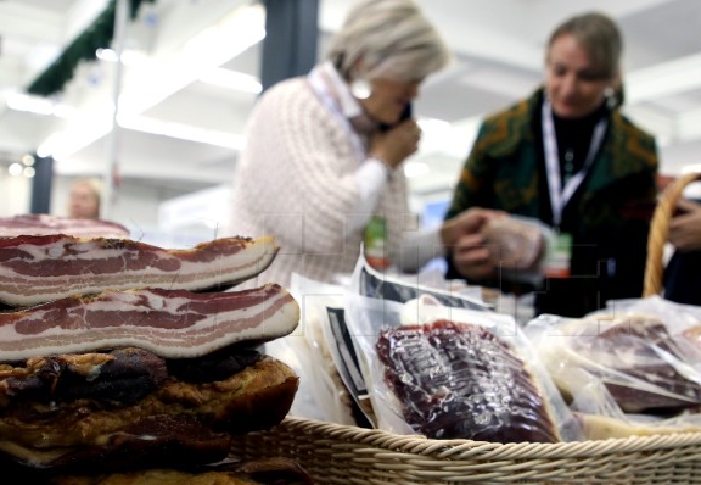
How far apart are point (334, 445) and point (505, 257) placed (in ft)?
3.33

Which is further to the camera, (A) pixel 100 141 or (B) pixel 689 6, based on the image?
(A) pixel 100 141

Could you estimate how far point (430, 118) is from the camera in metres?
9.59

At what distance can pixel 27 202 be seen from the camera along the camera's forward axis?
32.3 feet

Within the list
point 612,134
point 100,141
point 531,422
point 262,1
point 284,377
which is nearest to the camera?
point 284,377

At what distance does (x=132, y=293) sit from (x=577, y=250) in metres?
1.70

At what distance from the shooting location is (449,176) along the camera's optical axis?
11.6 m

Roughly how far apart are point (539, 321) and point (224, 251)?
64 cm

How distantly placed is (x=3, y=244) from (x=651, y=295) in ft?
3.75

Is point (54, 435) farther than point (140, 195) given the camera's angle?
No

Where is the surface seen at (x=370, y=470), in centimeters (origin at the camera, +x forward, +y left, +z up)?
(72, -2, -22)

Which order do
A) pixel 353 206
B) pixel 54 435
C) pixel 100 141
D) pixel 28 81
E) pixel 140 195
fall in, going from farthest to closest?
pixel 140 195
pixel 100 141
pixel 28 81
pixel 353 206
pixel 54 435

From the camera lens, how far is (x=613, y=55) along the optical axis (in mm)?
2144

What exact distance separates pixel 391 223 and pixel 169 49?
3.25m

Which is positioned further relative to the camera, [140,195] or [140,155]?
[140,195]

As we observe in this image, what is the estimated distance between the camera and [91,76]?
15.3ft

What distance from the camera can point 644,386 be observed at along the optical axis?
3.32 ft

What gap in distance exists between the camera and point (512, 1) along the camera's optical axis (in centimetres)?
668

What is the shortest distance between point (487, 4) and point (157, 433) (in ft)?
21.2

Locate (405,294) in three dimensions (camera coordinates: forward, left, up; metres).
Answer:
(0.98, -0.07, -0.07)

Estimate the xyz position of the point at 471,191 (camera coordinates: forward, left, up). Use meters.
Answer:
(2.28, -0.37, 0.15)

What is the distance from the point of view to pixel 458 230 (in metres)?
1.77

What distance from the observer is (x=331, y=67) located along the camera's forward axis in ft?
6.24
